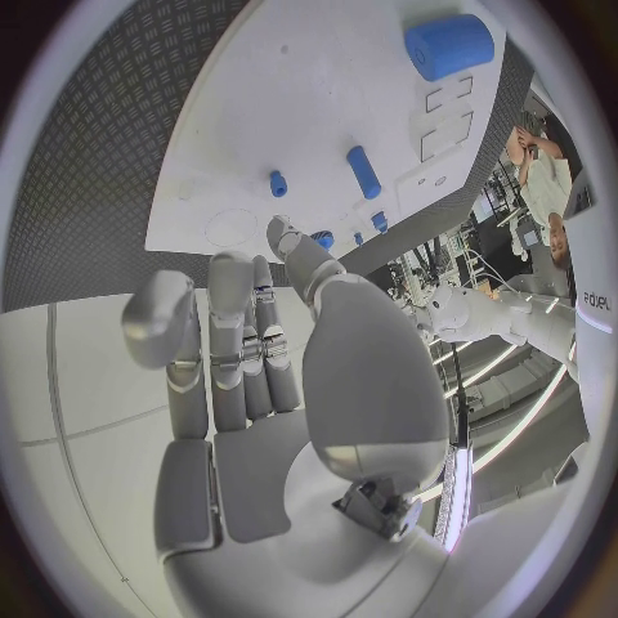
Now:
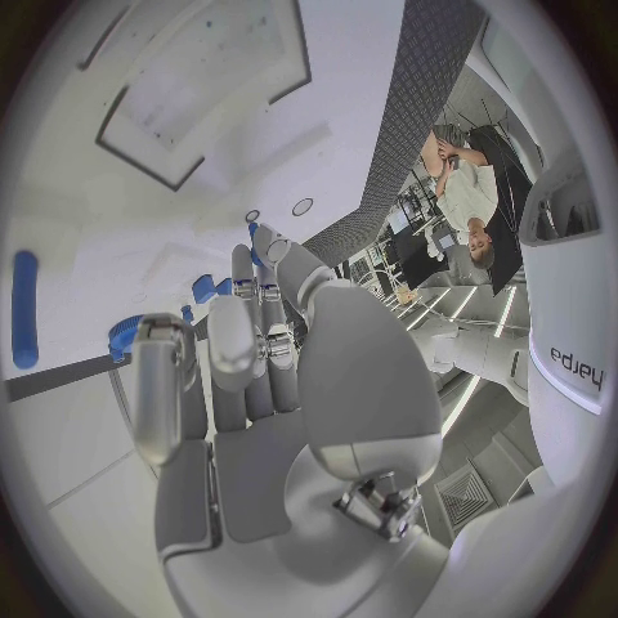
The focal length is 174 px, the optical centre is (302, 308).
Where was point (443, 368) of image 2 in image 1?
[518, 338]
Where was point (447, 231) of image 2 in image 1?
[531, 226]
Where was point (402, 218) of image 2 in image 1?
[486, 206]
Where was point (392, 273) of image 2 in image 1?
[472, 268]
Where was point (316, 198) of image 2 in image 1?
[445, 177]
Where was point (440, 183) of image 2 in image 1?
[523, 172]
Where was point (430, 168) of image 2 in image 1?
[512, 155]
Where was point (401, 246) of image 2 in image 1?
[484, 238]
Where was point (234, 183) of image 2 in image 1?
[424, 162]
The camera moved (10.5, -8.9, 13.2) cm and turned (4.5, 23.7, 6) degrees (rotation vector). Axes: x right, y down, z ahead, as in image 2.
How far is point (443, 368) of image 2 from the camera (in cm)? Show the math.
In image 1: (518, 338)
Lens distortion: too large to triangulate
Estimated depth ≈ 36.9 cm
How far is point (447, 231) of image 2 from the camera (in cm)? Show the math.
In image 1: (531, 226)
Lens distortion: too large to triangulate
Estimated depth ≈ 183.6 cm
